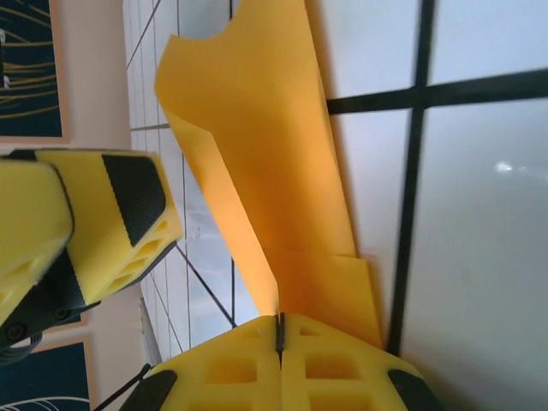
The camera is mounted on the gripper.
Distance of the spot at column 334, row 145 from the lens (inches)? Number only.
3.4
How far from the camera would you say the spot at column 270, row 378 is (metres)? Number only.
0.060
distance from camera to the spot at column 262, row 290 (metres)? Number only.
0.126
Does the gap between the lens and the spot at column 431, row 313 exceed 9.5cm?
No
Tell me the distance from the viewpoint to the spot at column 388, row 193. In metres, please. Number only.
0.072
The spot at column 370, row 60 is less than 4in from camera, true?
Yes
